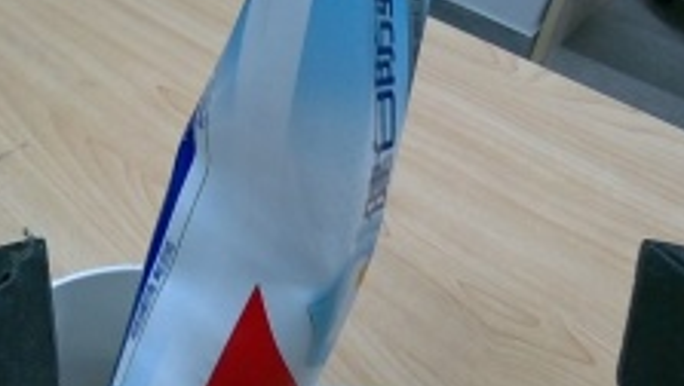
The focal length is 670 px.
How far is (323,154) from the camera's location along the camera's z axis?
10.3cm

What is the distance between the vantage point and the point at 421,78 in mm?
403

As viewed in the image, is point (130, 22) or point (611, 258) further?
point (130, 22)

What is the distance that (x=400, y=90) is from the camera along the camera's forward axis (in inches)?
4.39

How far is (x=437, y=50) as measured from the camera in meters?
0.43

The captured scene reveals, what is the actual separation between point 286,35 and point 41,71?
31.4 centimetres

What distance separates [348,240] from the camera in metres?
0.11

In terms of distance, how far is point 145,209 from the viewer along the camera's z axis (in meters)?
0.29

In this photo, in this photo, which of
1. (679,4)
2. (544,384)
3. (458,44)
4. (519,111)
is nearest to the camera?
(544,384)

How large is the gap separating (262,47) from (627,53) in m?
1.67

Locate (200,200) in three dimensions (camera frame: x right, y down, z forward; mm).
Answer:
(-24, 1, 112)

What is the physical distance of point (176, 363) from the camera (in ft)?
0.38

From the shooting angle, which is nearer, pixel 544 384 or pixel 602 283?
pixel 544 384

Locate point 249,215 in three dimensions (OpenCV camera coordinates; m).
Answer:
(-0.015, 0.004, 0.107)

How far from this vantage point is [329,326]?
0.12 m

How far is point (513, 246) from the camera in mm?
312

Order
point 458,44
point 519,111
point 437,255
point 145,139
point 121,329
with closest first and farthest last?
1. point 121,329
2. point 437,255
3. point 145,139
4. point 519,111
5. point 458,44

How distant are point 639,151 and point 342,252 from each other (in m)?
0.32

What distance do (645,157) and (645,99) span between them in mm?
1212

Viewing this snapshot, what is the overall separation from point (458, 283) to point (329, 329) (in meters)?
0.18

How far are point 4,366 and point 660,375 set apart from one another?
0.08 meters

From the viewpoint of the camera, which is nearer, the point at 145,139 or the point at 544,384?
the point at 544,384

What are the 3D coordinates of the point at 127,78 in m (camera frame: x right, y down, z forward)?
(-0.121, -0.064, 0.367)
